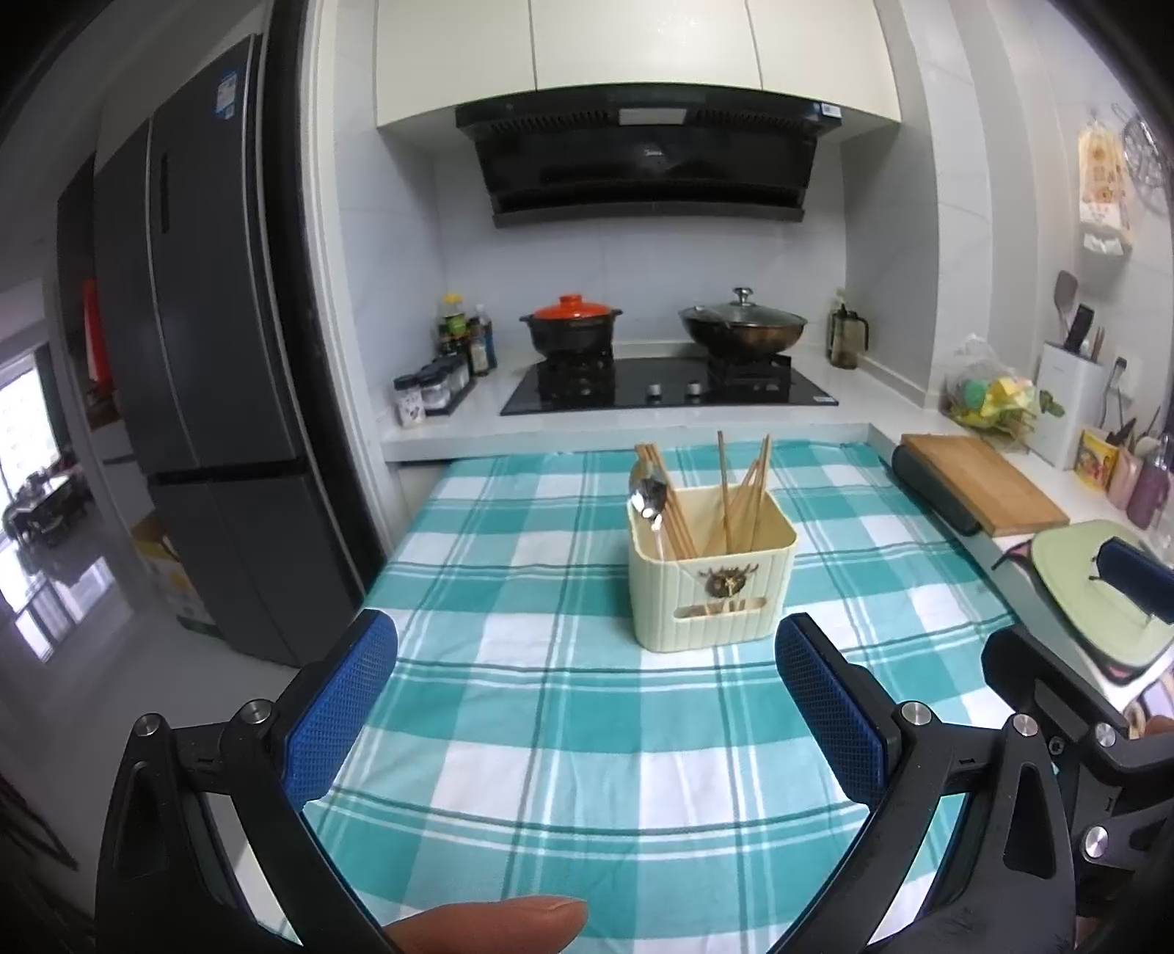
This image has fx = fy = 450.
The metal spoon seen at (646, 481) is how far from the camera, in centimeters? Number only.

47.2

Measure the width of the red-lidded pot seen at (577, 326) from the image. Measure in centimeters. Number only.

20.0

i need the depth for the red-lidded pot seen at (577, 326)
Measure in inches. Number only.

38.9

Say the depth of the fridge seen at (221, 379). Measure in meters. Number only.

0.775

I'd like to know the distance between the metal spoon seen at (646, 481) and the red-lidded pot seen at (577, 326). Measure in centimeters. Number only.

63.4

